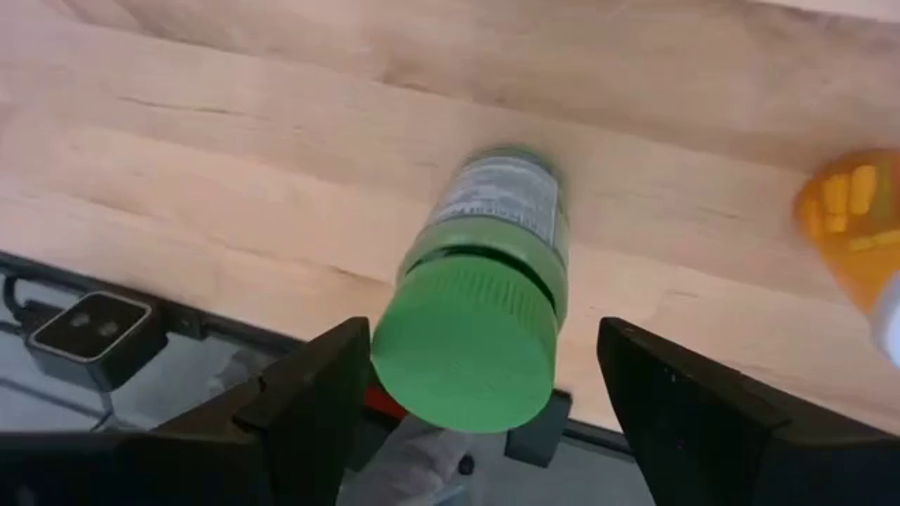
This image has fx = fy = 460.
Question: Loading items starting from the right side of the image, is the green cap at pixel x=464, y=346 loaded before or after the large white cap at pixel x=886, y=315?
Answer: After

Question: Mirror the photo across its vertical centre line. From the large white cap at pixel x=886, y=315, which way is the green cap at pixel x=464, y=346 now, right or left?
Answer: Right

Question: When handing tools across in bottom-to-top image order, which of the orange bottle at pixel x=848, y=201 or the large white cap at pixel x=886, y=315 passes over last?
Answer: The orange bottle

